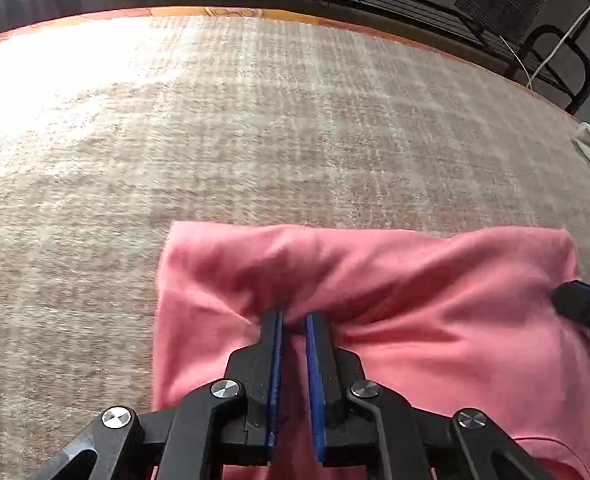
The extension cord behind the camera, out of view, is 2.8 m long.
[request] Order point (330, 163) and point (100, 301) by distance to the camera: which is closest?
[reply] point (100, 301)
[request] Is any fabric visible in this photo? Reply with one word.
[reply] Yes
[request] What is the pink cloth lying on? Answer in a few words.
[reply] A mottled grey-brown surface
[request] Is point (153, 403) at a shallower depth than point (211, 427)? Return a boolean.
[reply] false
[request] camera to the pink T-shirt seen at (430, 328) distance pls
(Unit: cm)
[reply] roughly 13.6 cm
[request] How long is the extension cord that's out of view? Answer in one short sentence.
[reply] The extension cord is 2.8 m long.
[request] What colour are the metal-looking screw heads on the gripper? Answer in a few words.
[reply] Silver
